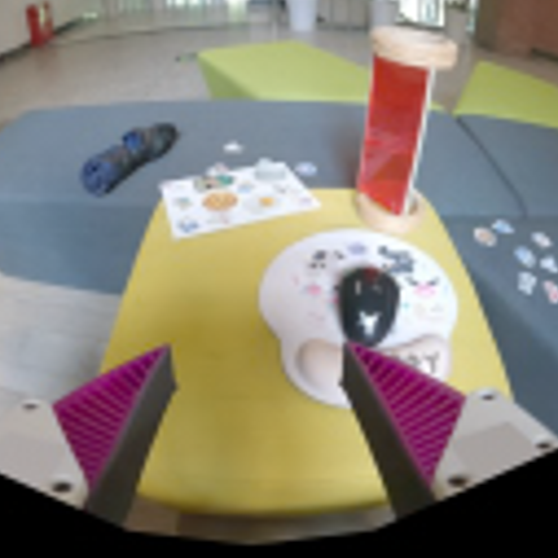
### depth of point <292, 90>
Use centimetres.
Looks like 100.3 centimetres.

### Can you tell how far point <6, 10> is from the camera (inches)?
It's 115.8 inches away.

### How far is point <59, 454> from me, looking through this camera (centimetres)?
Around 7.9 centimetres.

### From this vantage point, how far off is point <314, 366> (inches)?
Roughly 13.9 inches from the viewpoint.

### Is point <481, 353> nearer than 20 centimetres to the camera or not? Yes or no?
no

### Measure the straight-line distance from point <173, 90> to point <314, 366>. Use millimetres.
Just about 2241 millimetres.

